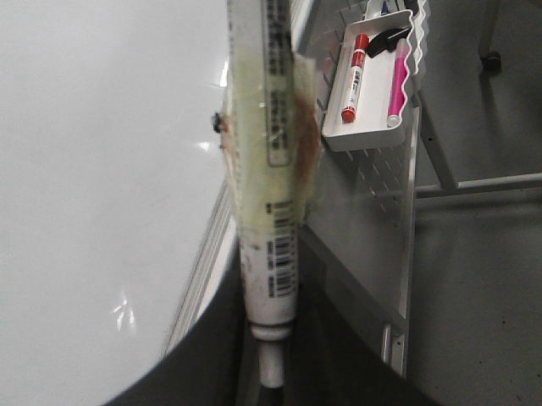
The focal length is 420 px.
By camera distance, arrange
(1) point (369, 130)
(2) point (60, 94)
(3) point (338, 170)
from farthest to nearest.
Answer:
(3) point (338, 170)
(1) point (369, 130)
(2) point (60, 94)

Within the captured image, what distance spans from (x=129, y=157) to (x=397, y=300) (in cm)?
46.7

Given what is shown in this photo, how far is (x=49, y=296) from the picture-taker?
0.195m

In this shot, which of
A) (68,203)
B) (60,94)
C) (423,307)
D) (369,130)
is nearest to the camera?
(68,203)

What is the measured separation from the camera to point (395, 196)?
0.656 meters

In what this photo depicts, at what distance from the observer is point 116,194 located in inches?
8.90

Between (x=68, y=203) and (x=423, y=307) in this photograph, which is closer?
(x=68, y=203)

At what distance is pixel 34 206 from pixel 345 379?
0.631ft

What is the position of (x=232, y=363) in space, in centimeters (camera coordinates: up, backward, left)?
(-3.1, -7.2, 0.7)

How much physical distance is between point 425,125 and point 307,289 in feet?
2.747

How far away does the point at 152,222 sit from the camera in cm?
22.7

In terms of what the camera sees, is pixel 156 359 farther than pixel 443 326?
No

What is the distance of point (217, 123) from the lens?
0.366 ft

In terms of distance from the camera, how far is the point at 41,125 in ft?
0.745

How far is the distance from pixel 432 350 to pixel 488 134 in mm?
600

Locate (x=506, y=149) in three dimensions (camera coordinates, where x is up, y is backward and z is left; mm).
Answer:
(95, -1084, -605)

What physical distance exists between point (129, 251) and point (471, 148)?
3.648ft

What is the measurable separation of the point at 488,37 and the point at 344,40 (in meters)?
0.964

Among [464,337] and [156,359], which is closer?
[156,359]

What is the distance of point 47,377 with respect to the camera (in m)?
0.181

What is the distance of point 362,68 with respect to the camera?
1.686 ft

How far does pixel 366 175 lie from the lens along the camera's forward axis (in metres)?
0.552

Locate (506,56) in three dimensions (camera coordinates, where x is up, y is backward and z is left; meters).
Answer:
(0.389, -1.260, -0.704)
